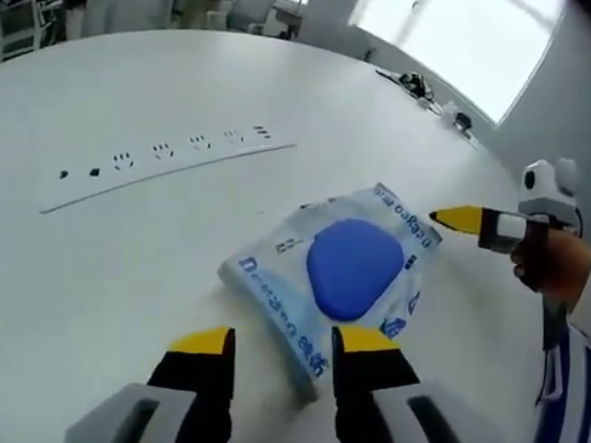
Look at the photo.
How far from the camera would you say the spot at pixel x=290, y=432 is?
~11.7 centimetres

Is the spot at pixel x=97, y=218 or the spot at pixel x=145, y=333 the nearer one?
the spot at pixel x=145, y=333

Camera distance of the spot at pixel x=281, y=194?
~24.3 centimetres

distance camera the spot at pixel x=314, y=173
~28.5 centimetres

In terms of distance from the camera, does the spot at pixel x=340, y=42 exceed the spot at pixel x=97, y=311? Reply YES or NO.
YES

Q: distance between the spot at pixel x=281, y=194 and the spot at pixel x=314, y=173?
~6.1 centimetres

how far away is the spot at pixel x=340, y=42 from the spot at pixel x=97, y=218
~275.8 centimetres

